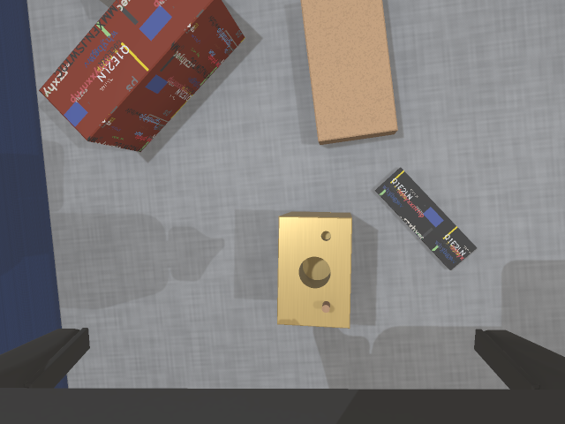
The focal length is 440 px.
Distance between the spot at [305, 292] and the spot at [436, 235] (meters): 0.11
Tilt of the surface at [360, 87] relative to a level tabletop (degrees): 0
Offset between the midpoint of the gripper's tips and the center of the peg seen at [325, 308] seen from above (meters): 0.03
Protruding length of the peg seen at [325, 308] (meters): 0.01
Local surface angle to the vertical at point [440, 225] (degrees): 90
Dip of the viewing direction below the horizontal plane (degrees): 82
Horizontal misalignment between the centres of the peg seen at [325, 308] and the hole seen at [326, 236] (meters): 0.04
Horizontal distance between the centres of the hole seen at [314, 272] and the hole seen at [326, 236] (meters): 0.02
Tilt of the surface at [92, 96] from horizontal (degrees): 0
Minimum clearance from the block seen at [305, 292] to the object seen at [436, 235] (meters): 0.02
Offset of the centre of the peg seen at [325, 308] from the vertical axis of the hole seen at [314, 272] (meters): 0.02
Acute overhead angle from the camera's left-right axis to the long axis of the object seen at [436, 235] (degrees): 47
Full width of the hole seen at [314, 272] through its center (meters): 0.02
